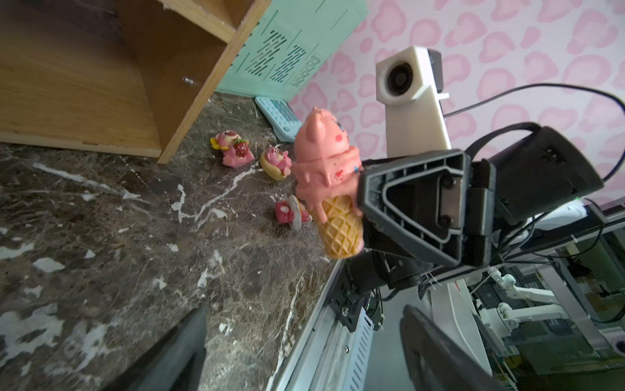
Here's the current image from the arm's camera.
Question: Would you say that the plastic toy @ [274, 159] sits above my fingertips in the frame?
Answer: yes

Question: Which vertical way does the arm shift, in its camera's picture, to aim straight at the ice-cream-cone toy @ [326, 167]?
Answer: up

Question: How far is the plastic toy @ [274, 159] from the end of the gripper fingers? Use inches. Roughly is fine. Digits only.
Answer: 13

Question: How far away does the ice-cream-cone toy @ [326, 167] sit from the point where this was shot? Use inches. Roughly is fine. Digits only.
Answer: 4

